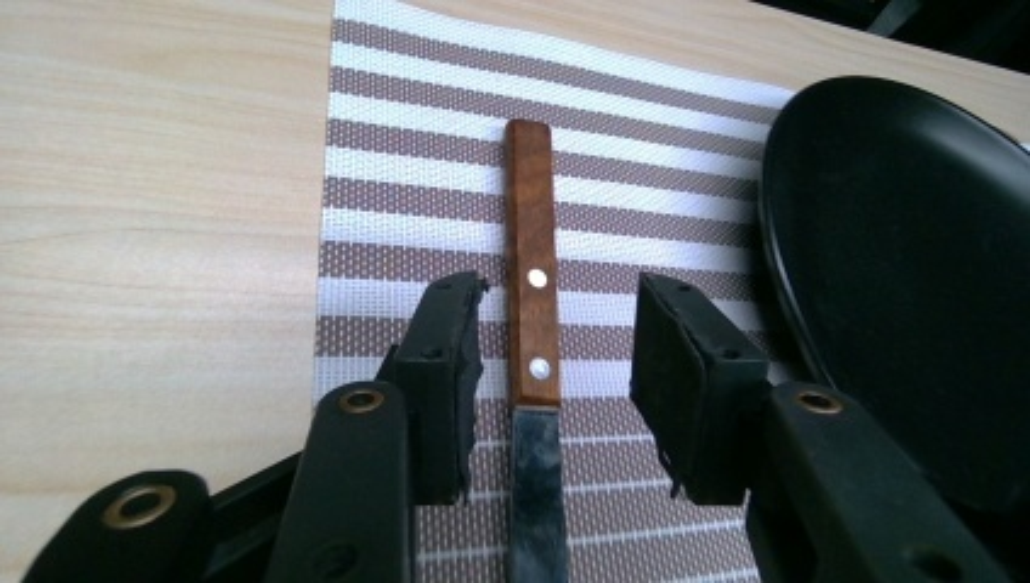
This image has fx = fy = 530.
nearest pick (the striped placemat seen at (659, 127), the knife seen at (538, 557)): The knife
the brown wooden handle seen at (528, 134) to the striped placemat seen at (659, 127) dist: 6.7cm
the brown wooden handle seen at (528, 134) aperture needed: 1.4cm
